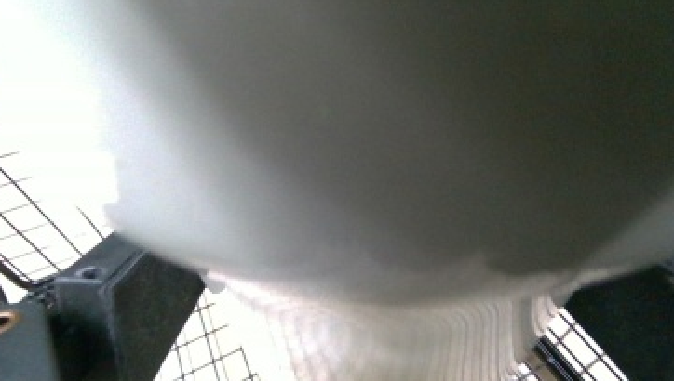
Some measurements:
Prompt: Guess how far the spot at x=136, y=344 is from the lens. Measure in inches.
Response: 3

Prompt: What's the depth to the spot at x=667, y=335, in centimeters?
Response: 6

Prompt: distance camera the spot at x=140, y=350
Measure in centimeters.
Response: 7

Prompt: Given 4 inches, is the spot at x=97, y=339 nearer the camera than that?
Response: yes

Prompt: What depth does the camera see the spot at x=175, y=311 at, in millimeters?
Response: 81

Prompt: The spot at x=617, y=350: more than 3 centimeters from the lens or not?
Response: yes

